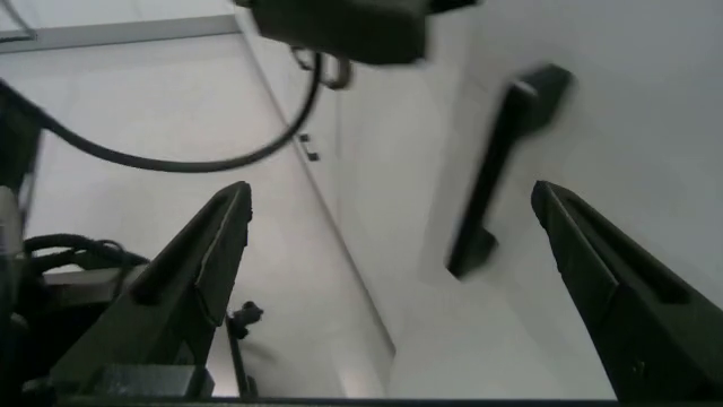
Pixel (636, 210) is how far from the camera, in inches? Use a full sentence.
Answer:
Measured from the camera, pixel (636, 210) is 7.5 inches away.
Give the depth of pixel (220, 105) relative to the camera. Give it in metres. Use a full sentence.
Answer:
From the lens, pixel (220, 105) is about 1.406 metres away.
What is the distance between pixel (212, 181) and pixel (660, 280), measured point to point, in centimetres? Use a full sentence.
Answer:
Pixel (212, 181) and pixel (660, 280) are 113.9 centimetres apart.
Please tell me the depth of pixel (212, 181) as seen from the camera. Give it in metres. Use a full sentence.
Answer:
Looking through the camera, pixel (212, 181) is about 1.099 metres away.
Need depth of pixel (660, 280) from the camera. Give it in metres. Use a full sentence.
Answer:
The depth of pixel (660, 280) is 0.080 metres.
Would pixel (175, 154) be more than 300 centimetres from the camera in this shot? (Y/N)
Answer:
N
